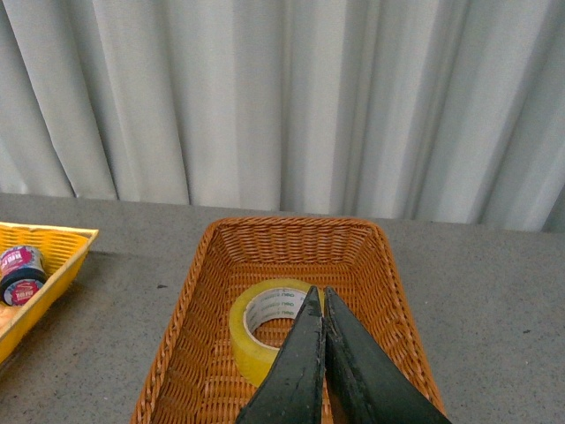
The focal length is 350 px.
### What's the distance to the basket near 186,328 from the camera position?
About 361 mm.

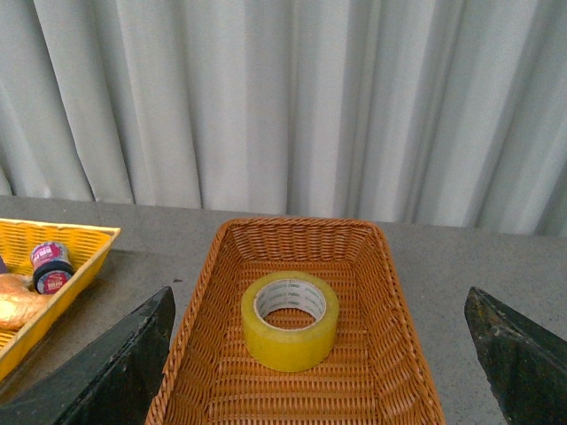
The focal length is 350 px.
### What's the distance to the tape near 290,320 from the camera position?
About 454 mm.

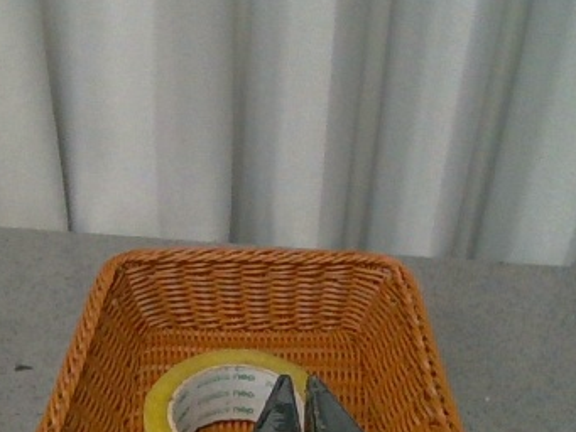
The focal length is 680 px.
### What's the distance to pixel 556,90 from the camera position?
About 645 mm.

